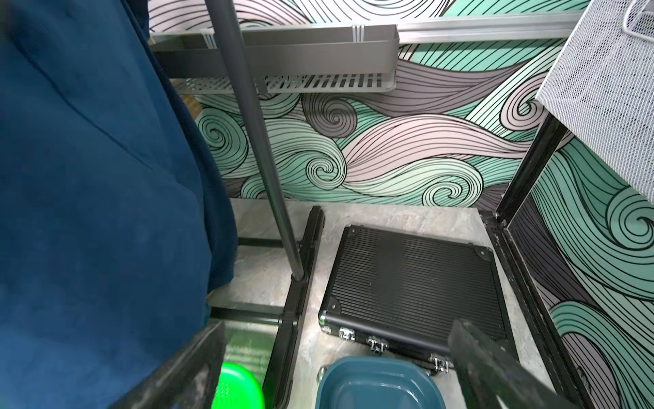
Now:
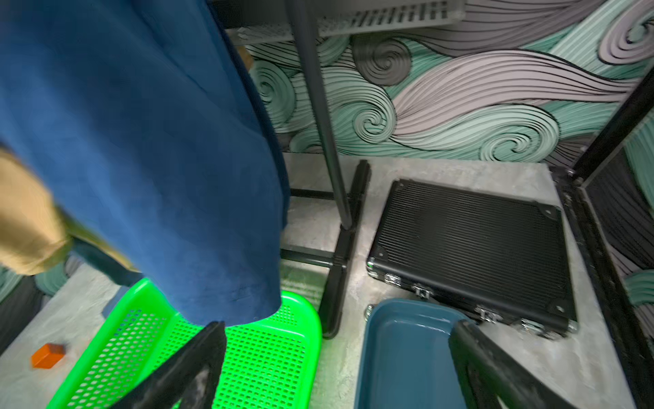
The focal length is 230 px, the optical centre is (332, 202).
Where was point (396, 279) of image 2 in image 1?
[350, 333]
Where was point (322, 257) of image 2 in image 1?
[271, 315]
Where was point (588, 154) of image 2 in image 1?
[506, 199]
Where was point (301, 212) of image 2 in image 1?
[250, 263]
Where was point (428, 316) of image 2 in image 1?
[384, 372]
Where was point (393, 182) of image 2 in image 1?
[345, 228]
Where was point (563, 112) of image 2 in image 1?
[483, 166]
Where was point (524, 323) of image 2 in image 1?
hidden
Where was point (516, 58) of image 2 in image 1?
[442, 121]
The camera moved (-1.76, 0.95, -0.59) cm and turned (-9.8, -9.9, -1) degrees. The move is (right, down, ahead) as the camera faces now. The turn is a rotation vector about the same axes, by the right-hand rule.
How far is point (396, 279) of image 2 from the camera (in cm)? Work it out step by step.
In image 1: (350, 333)
Lens distortion: small, but non-square pixels can throw off triangulation
Depth by eye ≈ 38.9 cm
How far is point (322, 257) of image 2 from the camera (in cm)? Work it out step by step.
In image 1: (271, 315)
Lens distortion: small, but non-square pixels can throw off triangulation
Depth by eye ≈ 46.2 cm
